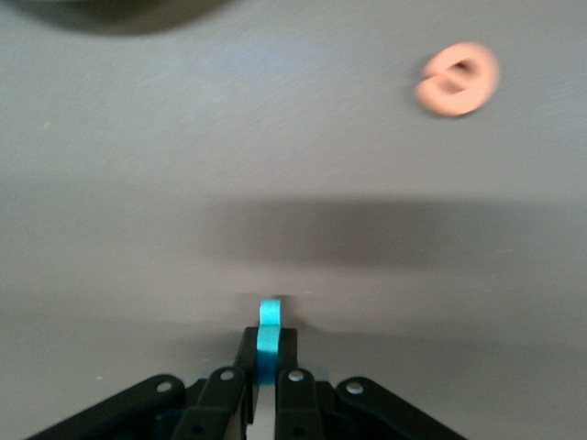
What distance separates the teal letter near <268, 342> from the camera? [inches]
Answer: Roughly 5.5 inches
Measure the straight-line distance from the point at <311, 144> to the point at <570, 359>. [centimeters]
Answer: Roughly 15.6 centimeters
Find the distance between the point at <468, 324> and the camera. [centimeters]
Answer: Roughly 16.3 centimeters
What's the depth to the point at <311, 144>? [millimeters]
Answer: Roughly 150 millimeters
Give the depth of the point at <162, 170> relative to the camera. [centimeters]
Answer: Roughly 15.6 centimeters
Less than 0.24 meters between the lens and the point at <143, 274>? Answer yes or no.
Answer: Yes
